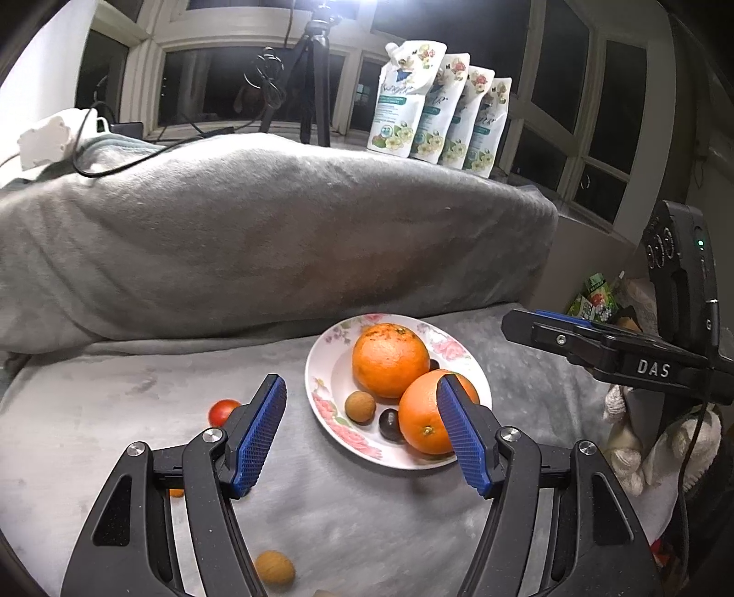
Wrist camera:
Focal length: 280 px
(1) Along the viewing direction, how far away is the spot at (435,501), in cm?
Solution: 18.1
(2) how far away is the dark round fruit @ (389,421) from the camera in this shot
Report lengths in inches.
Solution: 8.6
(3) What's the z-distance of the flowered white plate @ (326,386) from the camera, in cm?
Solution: 24.1
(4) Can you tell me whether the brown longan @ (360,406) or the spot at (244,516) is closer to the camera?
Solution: spot at (244,516)
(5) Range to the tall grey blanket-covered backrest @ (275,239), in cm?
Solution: 22.4
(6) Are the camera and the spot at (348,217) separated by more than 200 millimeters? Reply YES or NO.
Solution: YES.
